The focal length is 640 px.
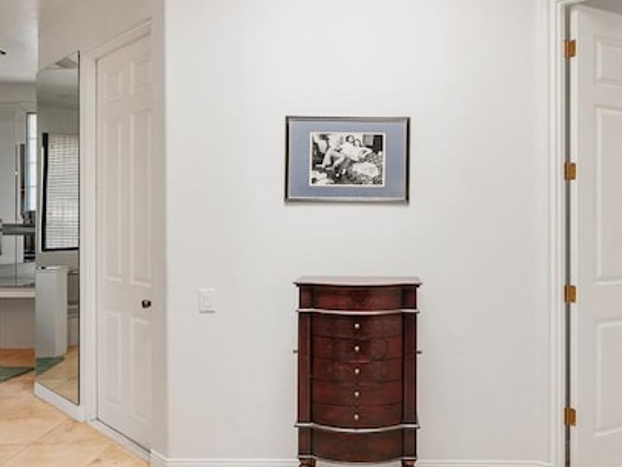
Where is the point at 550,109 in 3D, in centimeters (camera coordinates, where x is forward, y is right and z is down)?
(310, 119, -61)

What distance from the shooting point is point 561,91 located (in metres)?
3.10

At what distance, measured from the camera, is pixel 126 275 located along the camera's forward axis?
3913 mm

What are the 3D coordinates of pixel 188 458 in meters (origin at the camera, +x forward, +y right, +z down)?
(3.30, -0.61, 1.14)

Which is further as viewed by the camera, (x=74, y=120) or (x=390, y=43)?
(x=74, y=120)

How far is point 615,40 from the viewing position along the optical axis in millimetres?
3236

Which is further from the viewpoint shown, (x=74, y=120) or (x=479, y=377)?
(x=74, y=120)

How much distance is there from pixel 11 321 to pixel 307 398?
15.6ft

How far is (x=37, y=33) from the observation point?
16.1 ft

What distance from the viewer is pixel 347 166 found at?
3.23 m

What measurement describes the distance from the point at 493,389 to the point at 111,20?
2988 millimetres

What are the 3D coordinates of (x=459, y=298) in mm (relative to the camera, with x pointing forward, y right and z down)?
(3165, 747, 327)

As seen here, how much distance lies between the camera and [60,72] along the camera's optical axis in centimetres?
441

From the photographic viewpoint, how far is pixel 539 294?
3117 millimetres

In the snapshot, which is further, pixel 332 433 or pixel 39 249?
pixel 39 249

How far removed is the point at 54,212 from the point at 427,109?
2.67 metres

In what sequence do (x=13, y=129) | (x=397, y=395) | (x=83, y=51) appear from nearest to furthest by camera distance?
(x=397, y=395) < (x=83, y=51) < (x=13, y=129)

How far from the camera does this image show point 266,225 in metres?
3.27

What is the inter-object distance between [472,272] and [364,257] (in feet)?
1.78

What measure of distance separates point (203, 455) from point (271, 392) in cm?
47

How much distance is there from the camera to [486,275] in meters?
3.15

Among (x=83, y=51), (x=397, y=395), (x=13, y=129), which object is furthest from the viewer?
(x=13, y=129)

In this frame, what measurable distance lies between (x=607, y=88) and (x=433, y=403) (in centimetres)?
184
